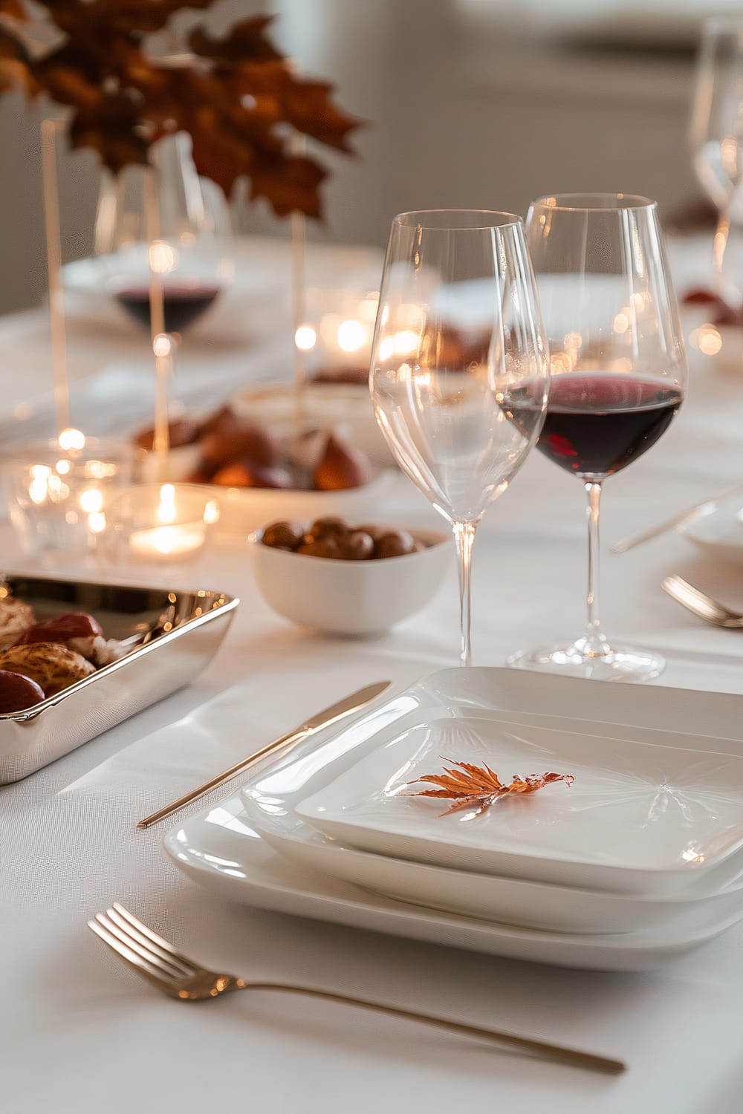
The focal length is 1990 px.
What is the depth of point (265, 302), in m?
1.64
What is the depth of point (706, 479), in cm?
125.3
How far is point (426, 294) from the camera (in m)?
0.81
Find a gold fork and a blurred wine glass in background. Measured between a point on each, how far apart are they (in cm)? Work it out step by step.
Gold fork: at (213, 986), depth ≈ 69.4 cm
Blurred wine glass in background: at (164, 238), depth ≈ 132.1 cm
Offset in the image plane ≈ 37.2 cm
Depth offset = 132.1 - 69.4 = 62.7 cm
Distance = √(offset in the image plane² + depth offset²) = √(37.2² + 62.7²) = 72.9 cm
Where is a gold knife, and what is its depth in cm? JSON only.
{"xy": [276, 746], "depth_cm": 85.2}
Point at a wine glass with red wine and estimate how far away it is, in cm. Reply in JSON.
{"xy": [600, 374], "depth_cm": 92.6}
